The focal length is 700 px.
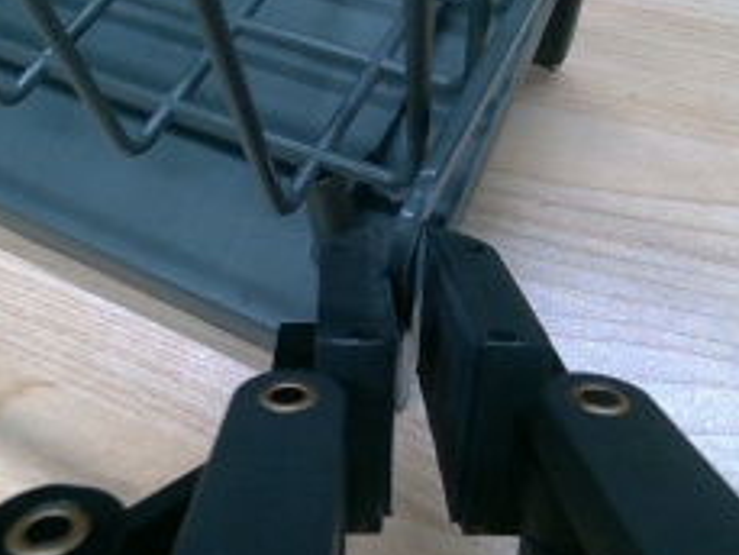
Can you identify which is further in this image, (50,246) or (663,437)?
(50,246)

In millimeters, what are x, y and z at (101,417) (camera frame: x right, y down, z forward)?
(-53, 27, 136)

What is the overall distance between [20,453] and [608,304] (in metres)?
0.118

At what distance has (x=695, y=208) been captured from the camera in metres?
0.150

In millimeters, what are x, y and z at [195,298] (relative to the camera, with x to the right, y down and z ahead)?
(-33, 4, 130)

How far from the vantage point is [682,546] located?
5.3 centimetres

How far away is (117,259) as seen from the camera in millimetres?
138

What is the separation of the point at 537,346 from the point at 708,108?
0.116 meters

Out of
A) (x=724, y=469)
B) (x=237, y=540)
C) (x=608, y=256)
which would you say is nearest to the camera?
(x=237, y=540)

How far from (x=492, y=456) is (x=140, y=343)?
89mm

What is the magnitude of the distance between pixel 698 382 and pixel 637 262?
0.086ft

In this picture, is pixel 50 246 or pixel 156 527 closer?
pixel 156 527

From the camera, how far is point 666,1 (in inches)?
7.01

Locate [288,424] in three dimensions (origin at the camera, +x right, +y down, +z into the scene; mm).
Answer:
(-8, 14, 66)

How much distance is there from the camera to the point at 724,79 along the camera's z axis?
0.542ft

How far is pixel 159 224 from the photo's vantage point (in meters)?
0.138

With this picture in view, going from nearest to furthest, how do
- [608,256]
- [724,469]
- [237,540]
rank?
[237,540], [724,469], [608,256]

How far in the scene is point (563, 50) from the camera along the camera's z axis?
6.29 inches

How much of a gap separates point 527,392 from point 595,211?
86 mm

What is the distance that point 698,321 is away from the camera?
0.453 feet

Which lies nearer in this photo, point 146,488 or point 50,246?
point 146,488

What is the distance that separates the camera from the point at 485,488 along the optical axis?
0.079 metres

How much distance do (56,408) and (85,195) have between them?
0.044 metres
